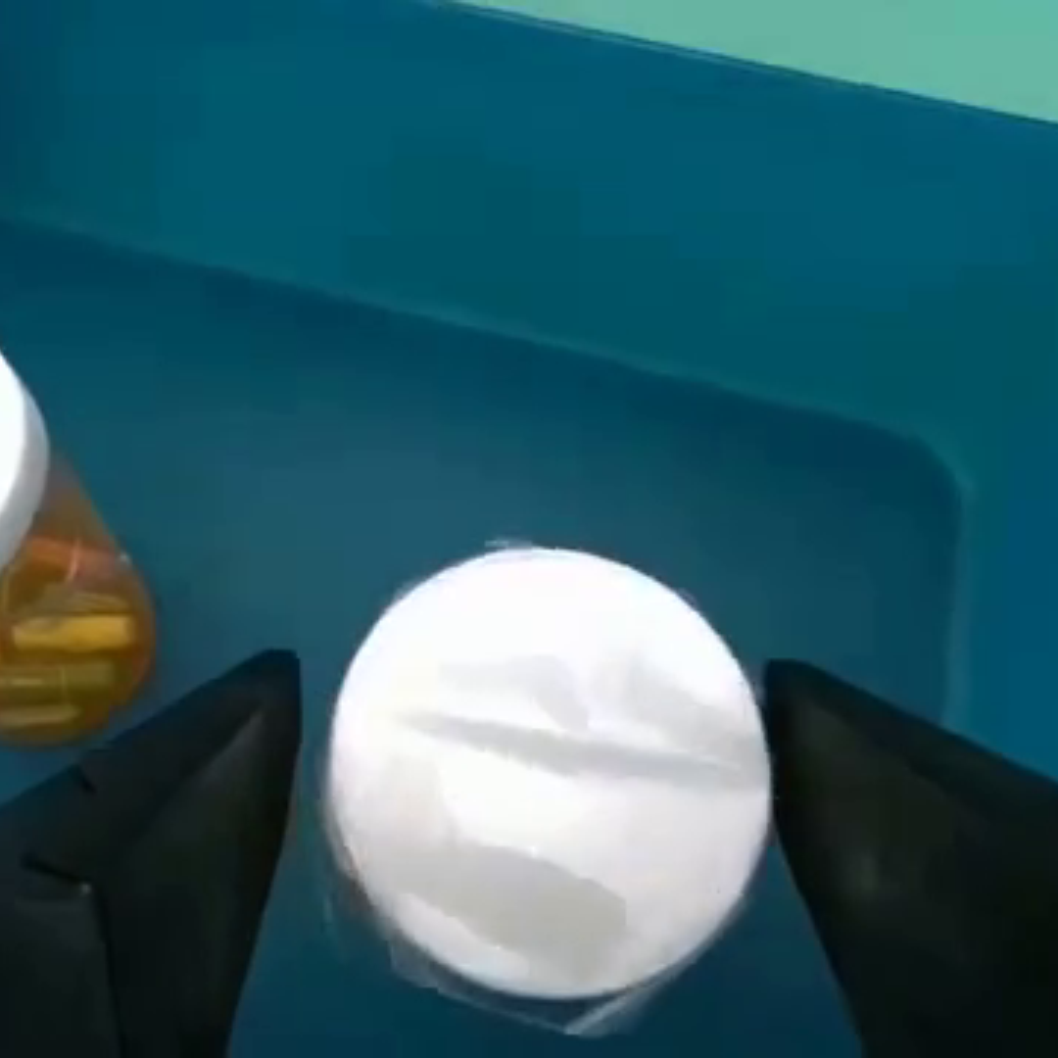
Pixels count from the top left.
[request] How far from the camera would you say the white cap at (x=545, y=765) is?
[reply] 9.0 centimeters
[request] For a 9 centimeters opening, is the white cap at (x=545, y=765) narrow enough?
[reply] yes
